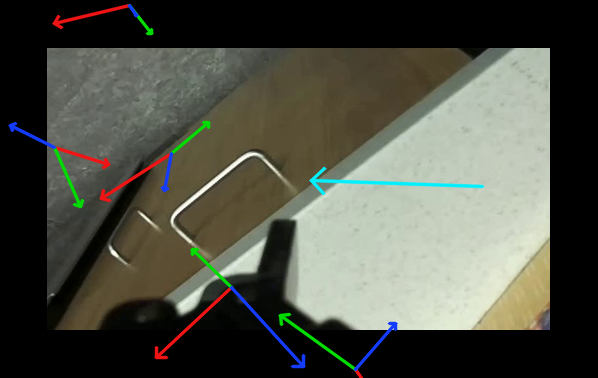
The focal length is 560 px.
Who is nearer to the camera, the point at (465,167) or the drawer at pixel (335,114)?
Weighing the point at (465,167) against the drawer at pixel (335,114) for camera distance, the nearer is the point at (465,167).
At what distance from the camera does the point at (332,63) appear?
From the viewpoint of this photo, the point at (332,63) is 68.0 centimetres away.
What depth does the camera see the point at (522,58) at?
From where the picture was taken, the point at (522,58) is about 32.5 centimetres away.
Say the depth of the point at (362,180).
The point at (362,180) has a depth from the camera of 35.8 centimetres.
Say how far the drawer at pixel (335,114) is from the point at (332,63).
The real-world distance between the drawer at pixel (335,114) and the point at (332,63) is approximately 20.4 centimetres.
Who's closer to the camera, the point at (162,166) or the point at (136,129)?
Comparing the point at (162,166) with the point at (136,129), the nearer to the camera is the point at (162,166).
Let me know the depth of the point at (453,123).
From where the picture was taken, the point at (453,123) is about 34.2 centimetres away.
